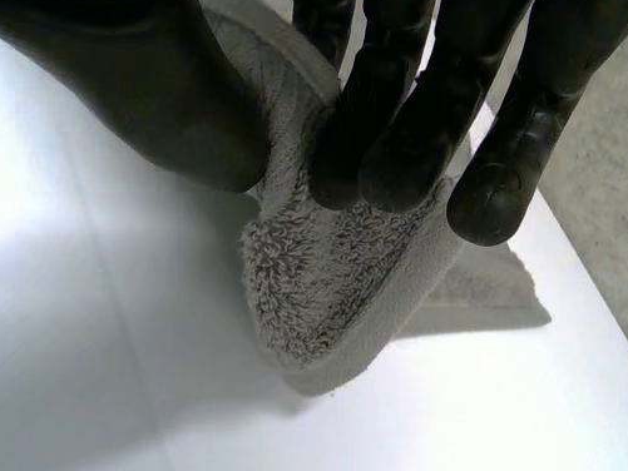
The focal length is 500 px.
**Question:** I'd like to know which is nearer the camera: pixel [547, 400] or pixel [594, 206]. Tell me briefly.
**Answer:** pixel [547, 400]

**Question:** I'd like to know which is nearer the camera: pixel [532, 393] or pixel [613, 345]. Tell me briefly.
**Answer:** pixel [532, 393]

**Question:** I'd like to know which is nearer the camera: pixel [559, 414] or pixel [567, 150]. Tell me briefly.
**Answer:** pixel [559, 414]

